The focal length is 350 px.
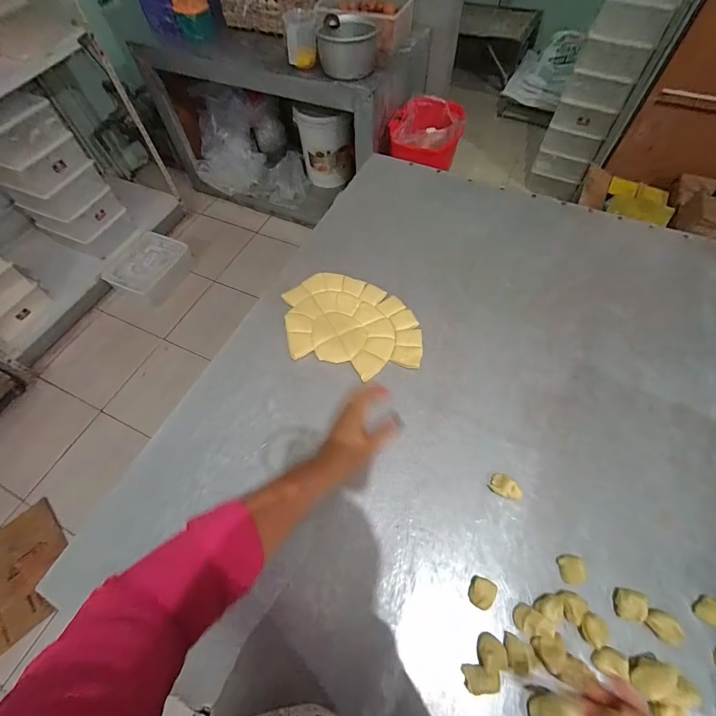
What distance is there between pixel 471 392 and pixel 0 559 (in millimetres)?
1792

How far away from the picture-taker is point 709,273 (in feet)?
2.324

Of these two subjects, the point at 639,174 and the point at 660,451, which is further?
the point at 639,174

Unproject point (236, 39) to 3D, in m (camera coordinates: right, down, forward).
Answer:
(-0.603, -1.573, 1.747)

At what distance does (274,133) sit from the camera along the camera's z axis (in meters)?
2.323

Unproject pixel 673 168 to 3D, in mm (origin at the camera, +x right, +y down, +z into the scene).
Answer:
(1500, -900, 1679)

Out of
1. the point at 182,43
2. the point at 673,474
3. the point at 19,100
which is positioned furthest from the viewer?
the point at 182,43

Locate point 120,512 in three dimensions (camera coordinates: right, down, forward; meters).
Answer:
(-0.354, 0.231, 0.527)

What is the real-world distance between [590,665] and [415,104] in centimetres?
195.3

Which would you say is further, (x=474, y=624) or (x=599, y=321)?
(x=599, y=321)

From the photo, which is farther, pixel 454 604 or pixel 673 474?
pixel 673 474

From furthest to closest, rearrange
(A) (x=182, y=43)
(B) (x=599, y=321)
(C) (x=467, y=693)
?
(A) (x=182, y=43)
(B) (x=599, y=321)
(C) (x=467, y=693)

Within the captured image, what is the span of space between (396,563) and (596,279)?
666 millimetres

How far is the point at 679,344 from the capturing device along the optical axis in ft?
2.100

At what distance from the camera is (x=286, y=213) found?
2175mm

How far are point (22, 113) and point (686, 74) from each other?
269.7cm

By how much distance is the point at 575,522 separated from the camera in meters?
0.500

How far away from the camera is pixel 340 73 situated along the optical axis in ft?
4.827

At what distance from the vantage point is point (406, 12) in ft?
5.047

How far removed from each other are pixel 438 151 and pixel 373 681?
1.768 meters

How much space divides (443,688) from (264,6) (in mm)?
2323

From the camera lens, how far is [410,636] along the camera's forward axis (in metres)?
0.440

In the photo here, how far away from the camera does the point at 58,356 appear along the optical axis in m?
1.734
